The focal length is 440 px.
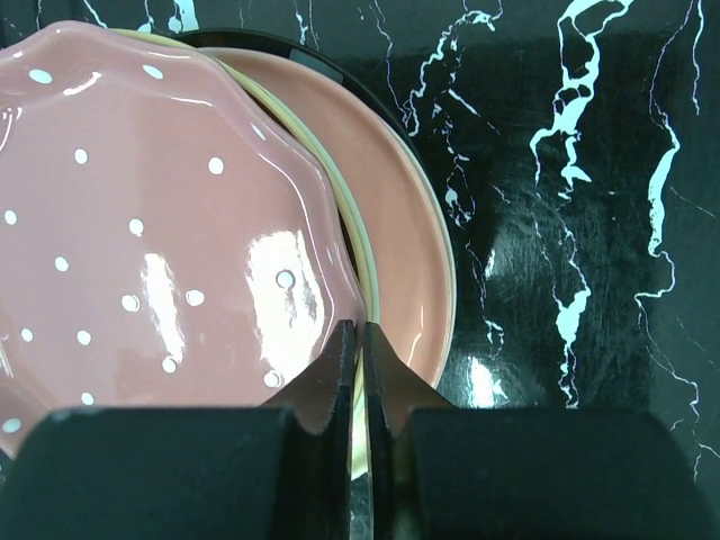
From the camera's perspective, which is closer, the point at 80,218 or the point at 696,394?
the point at 80,218

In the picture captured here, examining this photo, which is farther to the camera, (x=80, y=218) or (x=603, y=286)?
(x=603, y=286)

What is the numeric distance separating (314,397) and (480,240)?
15.7cm

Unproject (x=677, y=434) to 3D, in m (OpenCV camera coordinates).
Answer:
(0.159, 0.081, 0.220)

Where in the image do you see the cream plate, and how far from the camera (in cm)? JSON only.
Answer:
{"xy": [360, 253], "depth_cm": 15.0}

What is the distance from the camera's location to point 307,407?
0.255ft

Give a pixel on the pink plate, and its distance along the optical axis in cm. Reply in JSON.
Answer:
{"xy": [158, 225], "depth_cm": 16.8}

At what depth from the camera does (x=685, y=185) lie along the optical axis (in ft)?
0.641

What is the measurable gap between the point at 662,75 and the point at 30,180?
0.875 ft

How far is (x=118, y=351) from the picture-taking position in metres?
0.189

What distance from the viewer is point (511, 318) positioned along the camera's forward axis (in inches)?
8.86

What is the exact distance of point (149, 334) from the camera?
0.601 ft

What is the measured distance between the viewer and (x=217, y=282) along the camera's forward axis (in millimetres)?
170

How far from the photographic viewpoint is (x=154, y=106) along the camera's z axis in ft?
0.506

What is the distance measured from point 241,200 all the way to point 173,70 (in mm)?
47

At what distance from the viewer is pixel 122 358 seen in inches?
7.47

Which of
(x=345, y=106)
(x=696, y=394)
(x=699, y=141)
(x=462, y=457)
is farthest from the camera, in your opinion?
(x=696, y=394)

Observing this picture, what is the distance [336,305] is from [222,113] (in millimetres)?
77

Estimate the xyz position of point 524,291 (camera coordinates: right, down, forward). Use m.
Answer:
(0.080, 0.009, 0.221)
